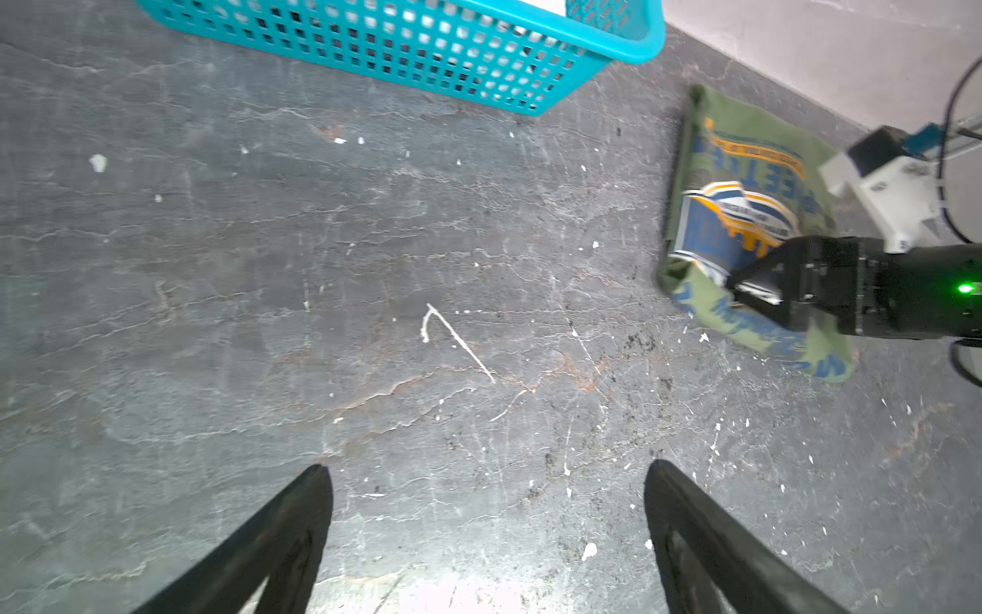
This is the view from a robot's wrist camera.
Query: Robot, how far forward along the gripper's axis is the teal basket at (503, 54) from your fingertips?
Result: 8.3 inches
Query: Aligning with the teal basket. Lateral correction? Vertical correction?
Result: Right 0.5 inches, up 4.7 inches
